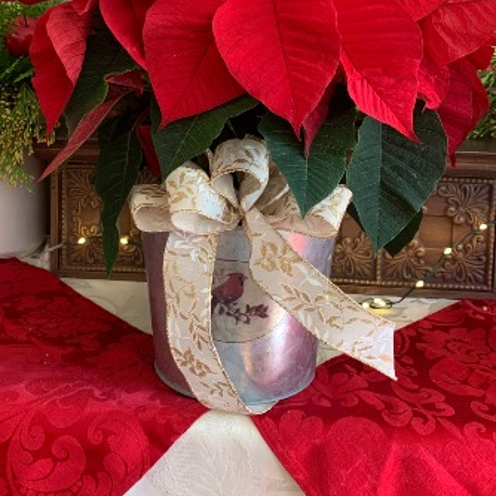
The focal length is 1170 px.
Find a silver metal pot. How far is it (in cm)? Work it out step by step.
Position in the image: (242, 321)
Endpoints: (143, 233), (311, 380)
Size in pixels = sqrt((311 - 143)**2 + (380 - 233)**2) = 223 px
Real size ~ 18.2 cm
Depth = focal length * real size / size in pixels = 1170 * 18.2 / 223 = 95.5 cm
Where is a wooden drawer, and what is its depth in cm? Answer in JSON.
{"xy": [354, 247], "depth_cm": 118.9}
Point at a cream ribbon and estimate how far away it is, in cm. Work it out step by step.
Position in the image: (268, 262)
Endpoints: (173, 173), (386, 374)
Size in pixels = sqrt((386 - 173)**2 + (374 - 173)**2) = 293 px
Real size ~ 23.2 cm
Depth = focal length * real size / size in pixels = 1170 * 23.2 / 293 = 92.6 cm
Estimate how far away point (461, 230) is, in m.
1.179
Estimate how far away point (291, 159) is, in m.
0.878
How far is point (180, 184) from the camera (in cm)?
90.8
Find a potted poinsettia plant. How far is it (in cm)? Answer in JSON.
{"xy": [263, 31], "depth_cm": 84.3}
